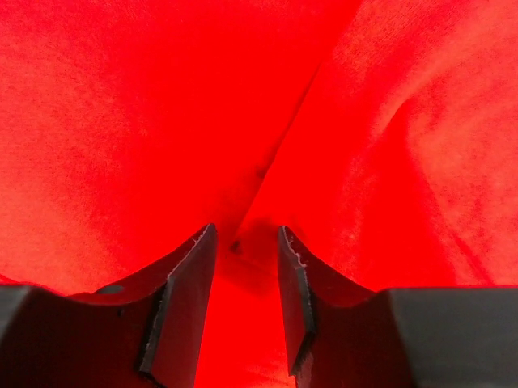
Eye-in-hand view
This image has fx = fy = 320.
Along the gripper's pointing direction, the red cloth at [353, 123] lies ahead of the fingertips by 3.0 cm.
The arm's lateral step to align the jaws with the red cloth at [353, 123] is 4.7 cm to the right.
